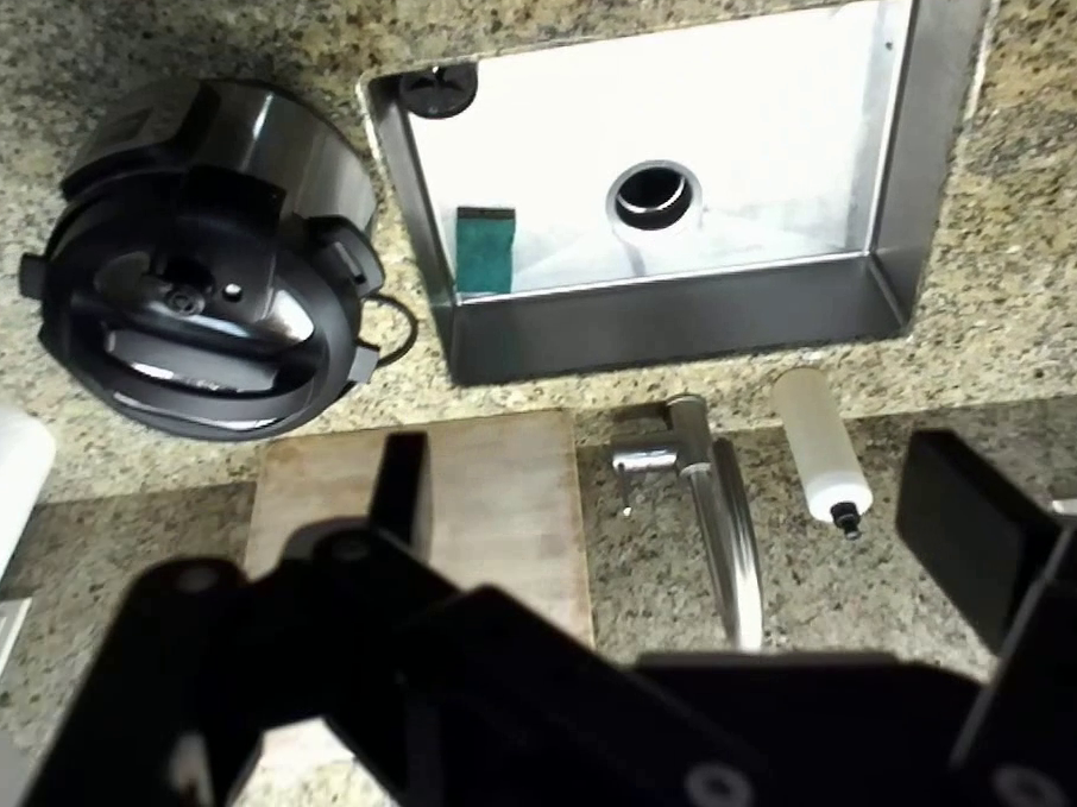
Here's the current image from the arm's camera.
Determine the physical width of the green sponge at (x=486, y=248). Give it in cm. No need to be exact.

6 cm, roughly.

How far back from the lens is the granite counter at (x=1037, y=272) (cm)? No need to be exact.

Estimated at 89 cm.

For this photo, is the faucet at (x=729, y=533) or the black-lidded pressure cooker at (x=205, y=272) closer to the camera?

That would be the black-lidded pressure cooker.

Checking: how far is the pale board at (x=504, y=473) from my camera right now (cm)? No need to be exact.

Looks like 97 cm.

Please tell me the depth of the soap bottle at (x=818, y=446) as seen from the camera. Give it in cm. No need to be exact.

94 cm.

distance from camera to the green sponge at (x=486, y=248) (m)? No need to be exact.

Depth: 0.97 m.

